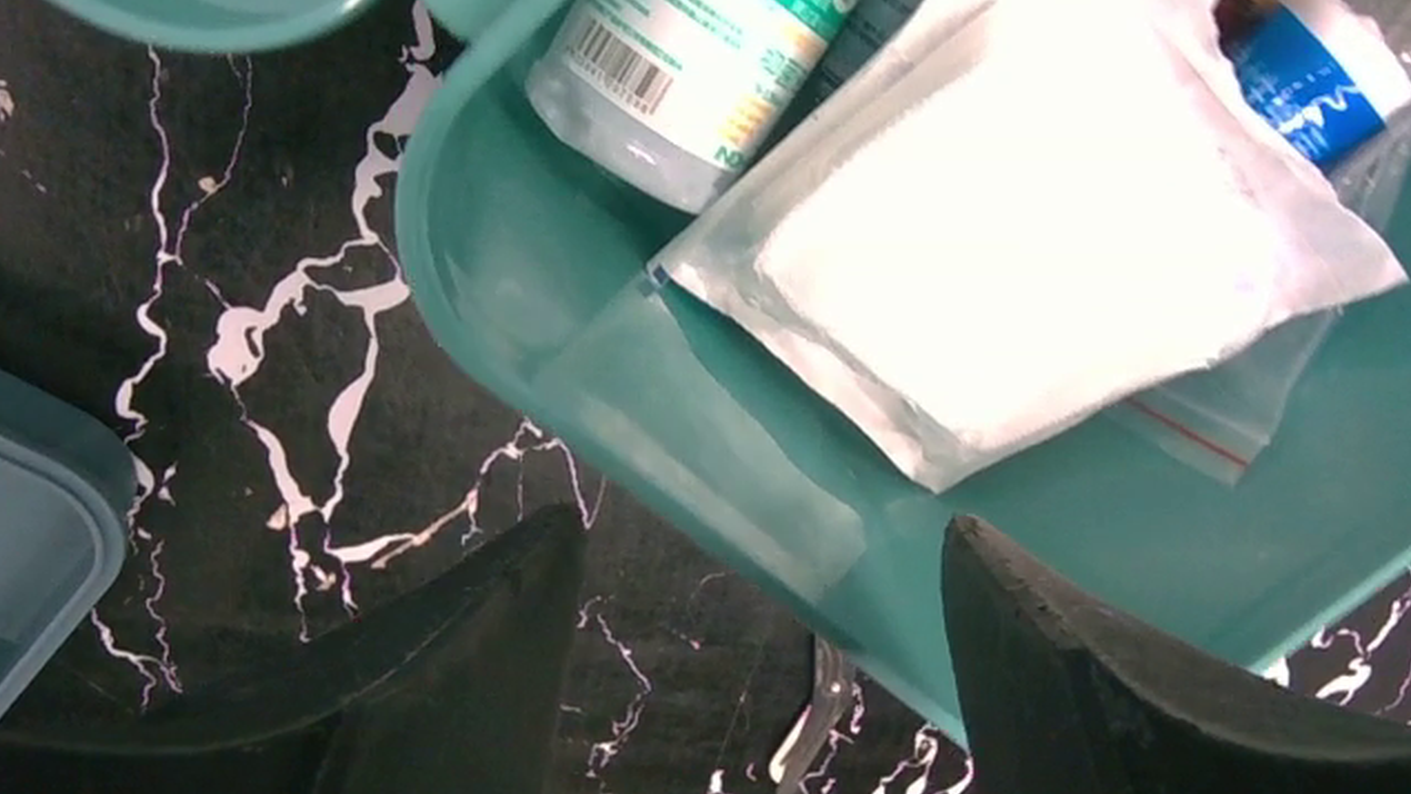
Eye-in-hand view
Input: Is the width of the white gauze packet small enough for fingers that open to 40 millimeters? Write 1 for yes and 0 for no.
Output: 0
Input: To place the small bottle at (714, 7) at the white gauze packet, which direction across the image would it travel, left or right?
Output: Right
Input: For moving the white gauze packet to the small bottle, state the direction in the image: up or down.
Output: Up
